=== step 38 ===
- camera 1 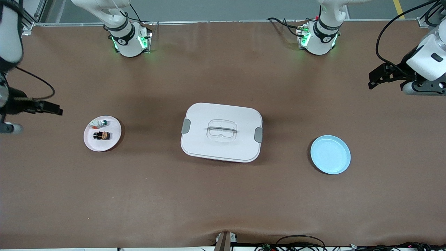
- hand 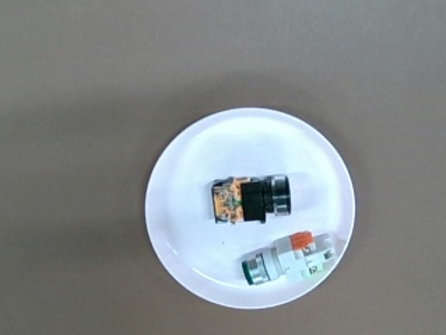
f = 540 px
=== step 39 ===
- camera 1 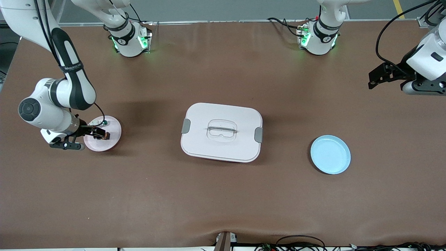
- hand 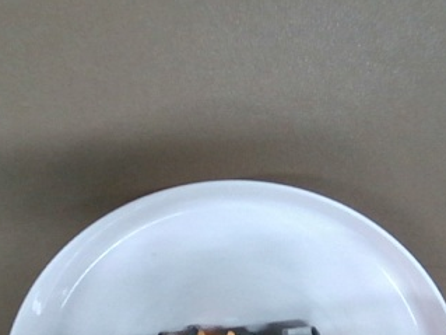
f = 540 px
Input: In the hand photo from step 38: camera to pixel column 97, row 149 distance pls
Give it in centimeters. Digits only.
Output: 48.6
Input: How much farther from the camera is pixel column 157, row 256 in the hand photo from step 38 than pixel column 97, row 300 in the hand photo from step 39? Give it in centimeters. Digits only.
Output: 28.7
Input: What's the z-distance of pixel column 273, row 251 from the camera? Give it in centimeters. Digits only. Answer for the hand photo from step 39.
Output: 21.5
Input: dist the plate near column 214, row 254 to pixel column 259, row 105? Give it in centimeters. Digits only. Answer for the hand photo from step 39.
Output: 6.1
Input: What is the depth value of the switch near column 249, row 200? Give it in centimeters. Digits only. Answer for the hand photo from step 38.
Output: 46.2
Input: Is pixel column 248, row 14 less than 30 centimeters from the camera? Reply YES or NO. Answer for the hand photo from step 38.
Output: NO
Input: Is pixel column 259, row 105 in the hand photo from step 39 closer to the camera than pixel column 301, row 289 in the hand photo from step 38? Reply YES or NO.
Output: YES
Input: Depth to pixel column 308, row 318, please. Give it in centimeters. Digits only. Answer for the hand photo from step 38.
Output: 51.2
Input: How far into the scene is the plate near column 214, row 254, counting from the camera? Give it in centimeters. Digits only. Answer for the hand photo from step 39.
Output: 21.6
